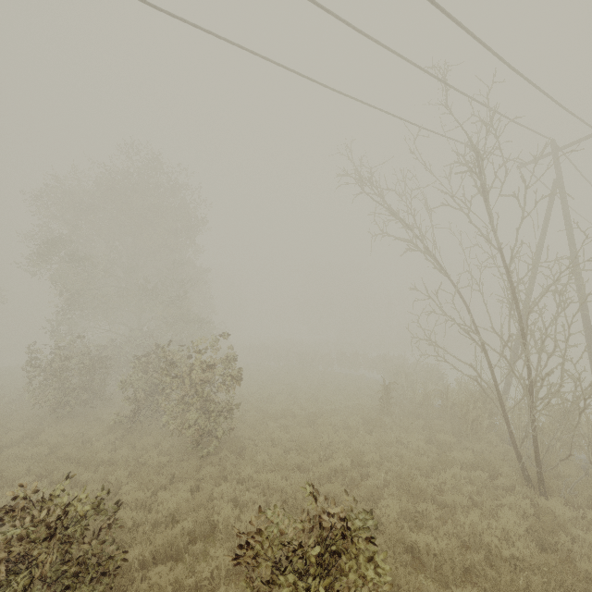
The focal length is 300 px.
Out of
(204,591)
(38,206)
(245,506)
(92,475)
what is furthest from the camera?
(38,206)

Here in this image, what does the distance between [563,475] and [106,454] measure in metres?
14.1

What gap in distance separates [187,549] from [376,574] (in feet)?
15.6

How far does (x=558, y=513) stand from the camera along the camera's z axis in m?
6.56

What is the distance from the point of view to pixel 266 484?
8.16 m

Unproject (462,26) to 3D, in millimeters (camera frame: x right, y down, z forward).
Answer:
(3589, -5829, 6398)

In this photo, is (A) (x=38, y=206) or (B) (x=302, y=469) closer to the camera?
(B) (x=302, y=469)

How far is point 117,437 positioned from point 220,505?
23.6 feet

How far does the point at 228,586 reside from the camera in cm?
537

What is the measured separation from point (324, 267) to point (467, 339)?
109 feet

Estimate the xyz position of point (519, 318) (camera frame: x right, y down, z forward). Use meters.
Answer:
(6.04, 0.61, 8.00)

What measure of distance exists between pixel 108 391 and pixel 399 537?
66.0 feet

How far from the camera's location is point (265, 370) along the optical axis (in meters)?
27.1

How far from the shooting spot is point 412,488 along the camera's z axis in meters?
7.45

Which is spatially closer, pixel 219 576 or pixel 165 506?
pixel 219 576

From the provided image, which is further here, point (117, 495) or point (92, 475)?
point (92, 475)

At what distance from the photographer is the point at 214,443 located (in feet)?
31.7

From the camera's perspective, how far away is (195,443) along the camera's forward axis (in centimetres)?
954

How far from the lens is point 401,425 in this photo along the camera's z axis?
12.7m

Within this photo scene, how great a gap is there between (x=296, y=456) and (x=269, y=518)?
20.6 feet

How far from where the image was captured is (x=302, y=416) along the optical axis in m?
13.1

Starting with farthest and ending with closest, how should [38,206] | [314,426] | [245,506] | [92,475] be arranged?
[38,206]
[314,426]
[92,475]
[245,506]
